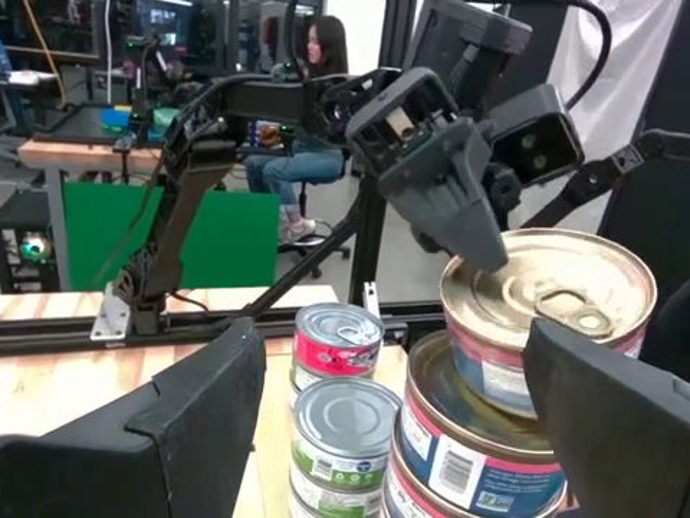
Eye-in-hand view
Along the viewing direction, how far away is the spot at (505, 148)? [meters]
0.286m
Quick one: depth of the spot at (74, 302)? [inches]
34.0in
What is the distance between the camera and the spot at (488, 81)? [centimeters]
31.0cm
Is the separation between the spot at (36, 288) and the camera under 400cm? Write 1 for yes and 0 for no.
1
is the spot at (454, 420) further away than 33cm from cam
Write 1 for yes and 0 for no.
0
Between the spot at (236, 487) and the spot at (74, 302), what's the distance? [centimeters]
91.5cm
